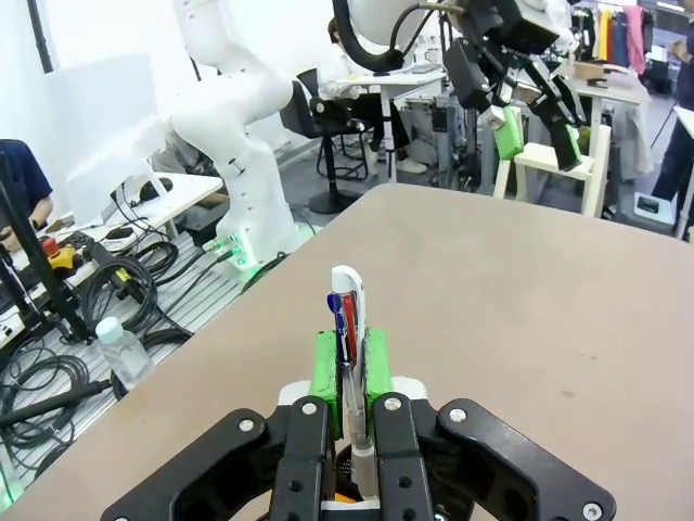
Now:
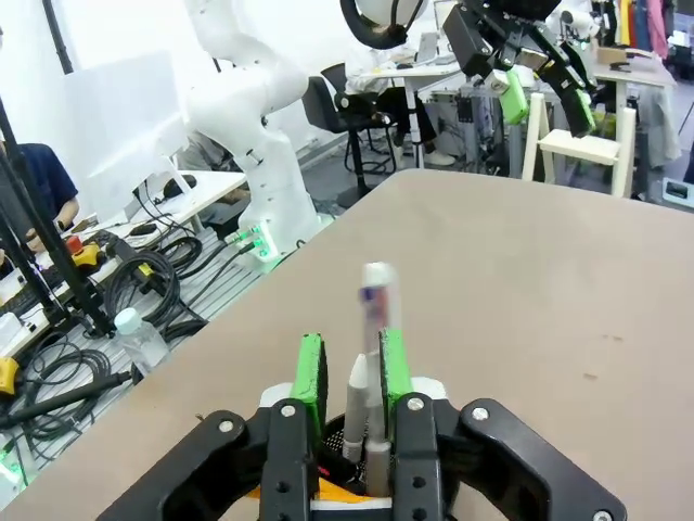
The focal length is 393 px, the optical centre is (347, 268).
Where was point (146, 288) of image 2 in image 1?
[123, 293]
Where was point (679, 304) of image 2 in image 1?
[651, 324]
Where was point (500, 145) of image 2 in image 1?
[472, 155]
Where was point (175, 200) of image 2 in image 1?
[151, 203]
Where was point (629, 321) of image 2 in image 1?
[603, 341]
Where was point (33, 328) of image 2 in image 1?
[8, 332]
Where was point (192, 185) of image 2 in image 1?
[168, 188]
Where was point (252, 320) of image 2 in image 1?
[237, 334]
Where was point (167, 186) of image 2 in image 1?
[143, 188]
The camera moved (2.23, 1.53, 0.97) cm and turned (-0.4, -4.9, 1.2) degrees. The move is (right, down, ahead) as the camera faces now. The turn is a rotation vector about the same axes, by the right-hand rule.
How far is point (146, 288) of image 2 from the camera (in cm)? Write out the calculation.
Match in image 1: (123, 293)
Lens distortion: too large to triangulate
Estimated depth ~ 77.7 cm
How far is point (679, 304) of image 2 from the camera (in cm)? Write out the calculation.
Match in image 1: (651, 324)
Lens distortion: too large to triangulate
Estimated depth ~ 31.3 cm
